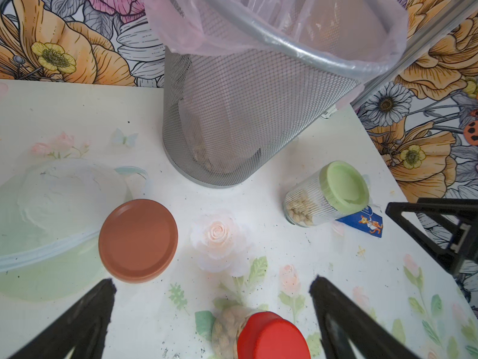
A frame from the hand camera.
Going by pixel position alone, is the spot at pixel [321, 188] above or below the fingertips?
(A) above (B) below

(A)

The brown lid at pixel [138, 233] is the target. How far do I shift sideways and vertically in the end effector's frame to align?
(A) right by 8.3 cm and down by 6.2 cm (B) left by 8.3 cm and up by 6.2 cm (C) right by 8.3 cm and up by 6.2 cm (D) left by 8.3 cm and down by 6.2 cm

(D)

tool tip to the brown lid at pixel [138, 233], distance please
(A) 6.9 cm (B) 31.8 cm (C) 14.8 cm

(C)

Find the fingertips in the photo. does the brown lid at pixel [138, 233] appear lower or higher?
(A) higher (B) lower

(A)

